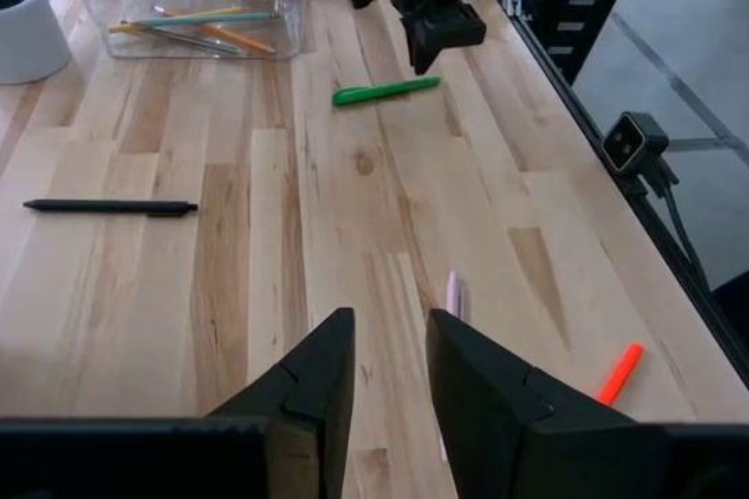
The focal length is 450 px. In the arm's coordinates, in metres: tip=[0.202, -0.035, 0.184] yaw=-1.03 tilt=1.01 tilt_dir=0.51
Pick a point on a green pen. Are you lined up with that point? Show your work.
Green pen: pixel (348, 96)
Spot straight below the gripper: (356, 490)
Offset right in the image ~ -0.011 m
Offset up in the image ~ 0.383 m
Image right, in the arm's axes = (cos(yaw), sin(yaw)) = (cos(-1.03), sin(-1.03)) = (0.515, -0.857)
Image up, in the arm's axes = (-sin(yaw), cos(yaw)) = (0.857, 0.515)
Move = offset right * image right + offset up * image up = -0.011 * (0.515, -0.857) + 0.383 * (0.857, 0.515) = (0.323, 0.207) m
New position = tip + move = (0.202, -0.035) + (0.323, 0.207) = (0.525, 0.172) m
Distance to move = sqrt(0.323**2 + 0.207**2) = 0.384 m
Lined up (within 0.02 m)? 0.384 >= 0.02, so no
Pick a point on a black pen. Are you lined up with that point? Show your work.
Black pen: pixel (154, 208)
Spot straight below the gripper: (356, 490)
Offset right in the image ~ -0.176 m
Offset up in the image ~ 0.213 m
Image right, in the arm's axes = (cos(yaw), sin(yaw)) = (cos(-1.03), sin(-1.03)) = (0.515, -0.857)
Image up, in the arm's axes = (-sin(yaw), cos(yaw)) = (0.857, 0.515)
Move = offset right * image right + offset up * image up = -0.176 * (0.515, -0.857) + 0.213 * (0.857, 0.515) = (0.092, 0.261) m
New position = tip + move = (0.202, -0.035) + (0.092, 0.261) = (0.294, 0.226) m
Distance to move = sqrt(0.092**2 + 0.261**2) = 0.277 m
Lined up (within 0.02 m)? 0.277 >= 0.02, so no
